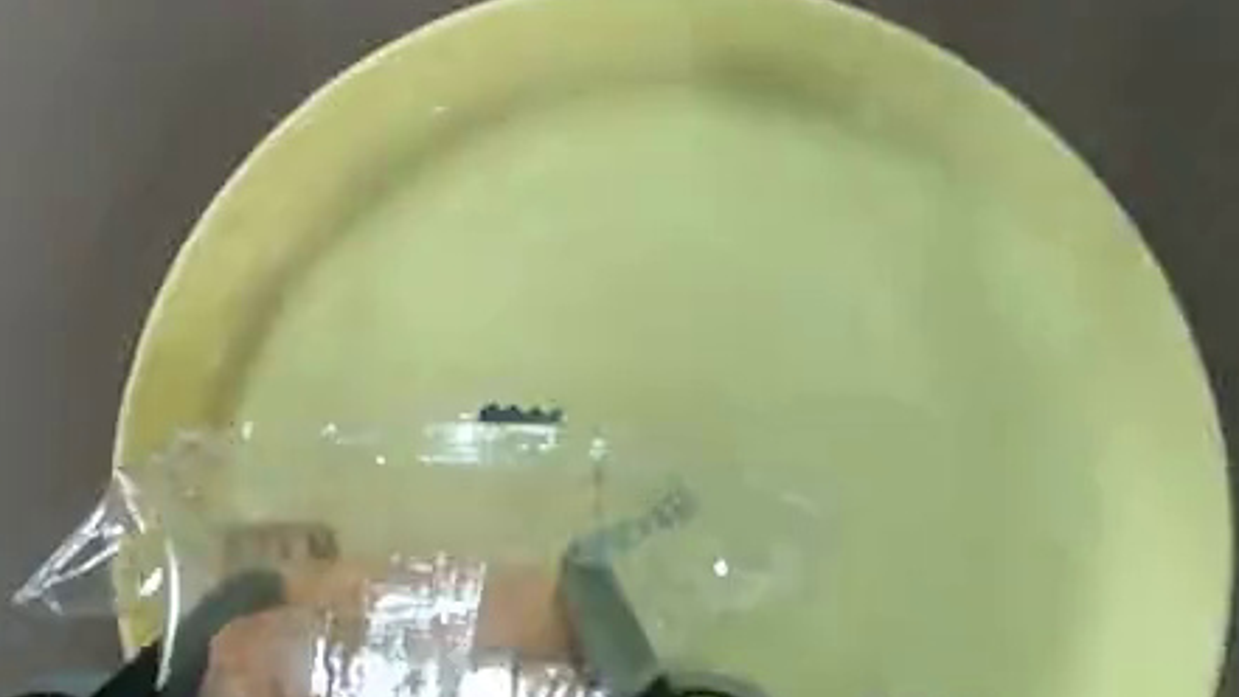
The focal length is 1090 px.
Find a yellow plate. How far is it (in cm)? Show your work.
Location: (731, 220)
Endpoints: (262, 145), (1229, 527)
Apparent span = sqrt((1229 - 262)^2 + (527 - 145)^2) = 1040 px
Physical span: about 17.3 cm
Depth = focal length * physical span / apparent span = 1090 * 17.3 / 1040 = 18.1 cm
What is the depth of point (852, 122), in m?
0.189
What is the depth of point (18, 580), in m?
0.210
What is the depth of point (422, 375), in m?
0.201
